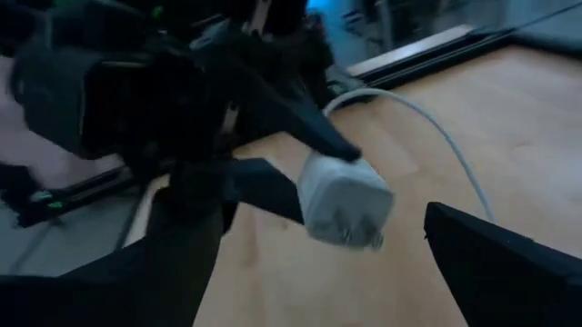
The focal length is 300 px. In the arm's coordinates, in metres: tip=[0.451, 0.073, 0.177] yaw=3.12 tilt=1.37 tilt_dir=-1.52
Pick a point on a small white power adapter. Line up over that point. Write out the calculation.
Small white power adapter: pixel (346, 196)
Spot straight below the gripper: (326, 227)
Gap right in the image: about 0.011 m
Gap up in the image: about 0.005 m
Image right, in the arm's axes = (cos(yaw), sin(yaw)) = (cos(3.12), sin(3.12)) = (-1.000, 0.022)
Image up, in the arm's axes = (-sin(yaw), cos(yaw)) = (-0.022, -1.000)
Move = gap right * image right + gap up * image up = 0.011 * (-1.000, 0.022) + 0.005 * (-0.022, -1.000) = (-0.011, -0.005) m
Goal = tip + move = (0.451, 0.073) + (-0.011, -0.005) = (0.440, 0.068) m
Length of the move = sqrt((-0.011)^2 + (-0.005)^2) = 0.012 m
Lined up to begin with (within 0.02 m)? 0.012 < 0.02, so yes
